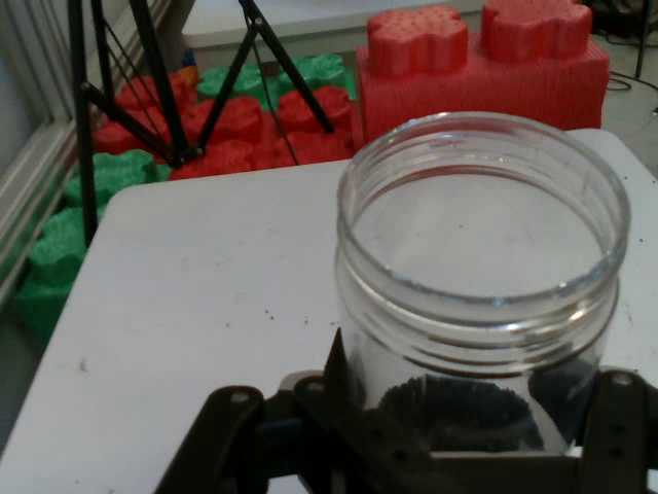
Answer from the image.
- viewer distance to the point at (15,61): 37.5 inches.
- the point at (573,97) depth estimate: 31.1 inches.
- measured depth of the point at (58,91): 39.8 inches.
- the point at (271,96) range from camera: 44.5 inches.
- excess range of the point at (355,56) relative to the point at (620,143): 21.1 inches.
